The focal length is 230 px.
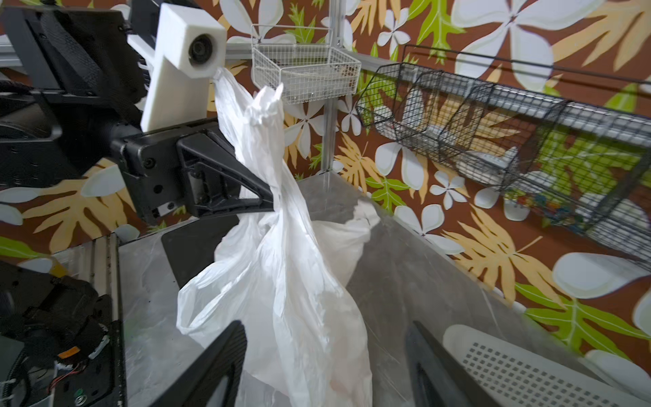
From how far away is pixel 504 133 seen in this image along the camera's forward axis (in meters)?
0.46

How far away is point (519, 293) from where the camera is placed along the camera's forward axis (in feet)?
1.76

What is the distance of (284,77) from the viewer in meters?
0.54

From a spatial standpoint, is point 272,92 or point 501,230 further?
point 501,230

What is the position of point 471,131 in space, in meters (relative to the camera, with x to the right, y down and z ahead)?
(0.328, -0.148, 0.507)

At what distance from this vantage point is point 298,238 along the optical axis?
0.537 feet

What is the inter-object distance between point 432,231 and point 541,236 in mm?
247

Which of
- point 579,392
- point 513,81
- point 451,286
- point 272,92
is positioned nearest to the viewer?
point 272,92

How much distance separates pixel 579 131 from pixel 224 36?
0.54 m

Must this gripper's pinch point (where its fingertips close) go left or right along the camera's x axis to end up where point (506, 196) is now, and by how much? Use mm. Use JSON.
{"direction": "right", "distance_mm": 298}

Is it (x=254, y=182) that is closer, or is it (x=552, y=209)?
(x=254, y=182)

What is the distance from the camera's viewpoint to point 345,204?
2.592 feet

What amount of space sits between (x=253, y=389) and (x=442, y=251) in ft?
1.88

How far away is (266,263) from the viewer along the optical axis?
17.4 centimetres

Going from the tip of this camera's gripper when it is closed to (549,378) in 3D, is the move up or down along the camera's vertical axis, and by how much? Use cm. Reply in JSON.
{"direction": "down", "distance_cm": 19.9}

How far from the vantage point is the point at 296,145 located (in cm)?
86.2

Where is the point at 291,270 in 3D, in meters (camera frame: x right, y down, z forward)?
(-0.023, 0.044, 0.161)

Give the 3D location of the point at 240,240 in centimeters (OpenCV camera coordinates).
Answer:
(-7.2, 3.0, 19.8)

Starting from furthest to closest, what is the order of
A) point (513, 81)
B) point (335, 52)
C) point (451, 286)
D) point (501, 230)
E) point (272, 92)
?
point (335, 52)
point (451, 286)
point (501, 230)
point (513, 81)
point (272, 92)

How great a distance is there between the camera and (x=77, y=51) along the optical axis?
16.4 centimetres

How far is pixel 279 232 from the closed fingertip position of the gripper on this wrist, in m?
0.08

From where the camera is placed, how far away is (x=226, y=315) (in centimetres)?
18.7

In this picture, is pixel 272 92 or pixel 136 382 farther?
pixel 136 382

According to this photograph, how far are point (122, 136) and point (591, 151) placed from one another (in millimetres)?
637

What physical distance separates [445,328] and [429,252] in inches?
7.96

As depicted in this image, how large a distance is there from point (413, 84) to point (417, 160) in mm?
187

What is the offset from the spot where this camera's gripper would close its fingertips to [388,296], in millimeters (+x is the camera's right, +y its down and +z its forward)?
(151, 154, 438)
